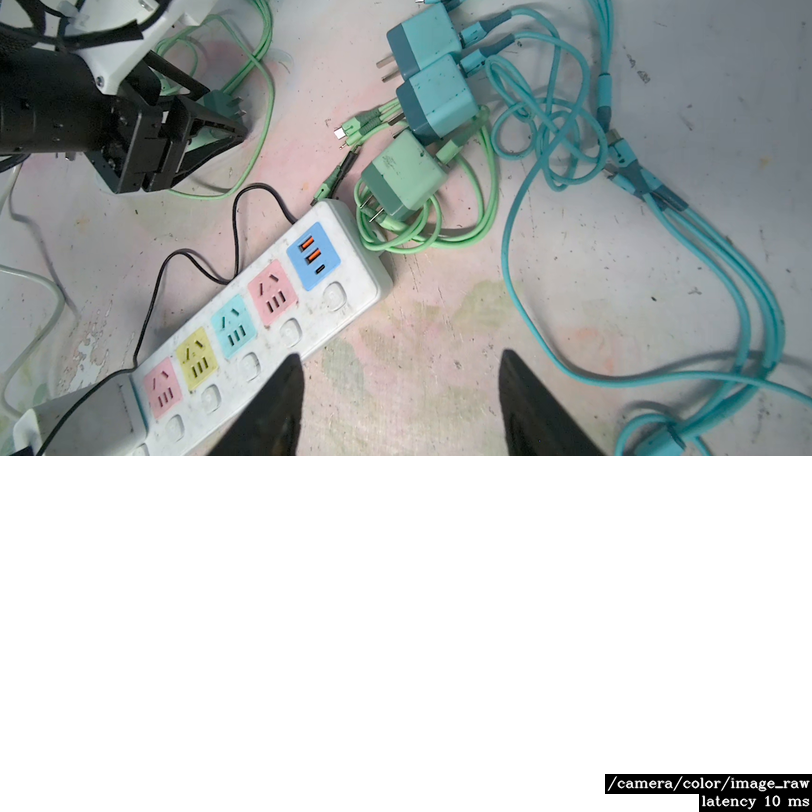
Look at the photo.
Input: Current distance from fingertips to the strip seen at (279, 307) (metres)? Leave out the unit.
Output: 0.161
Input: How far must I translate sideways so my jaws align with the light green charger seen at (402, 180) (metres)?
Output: 0.006 right
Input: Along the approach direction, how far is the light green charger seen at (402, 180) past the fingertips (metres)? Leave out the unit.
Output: 0.125
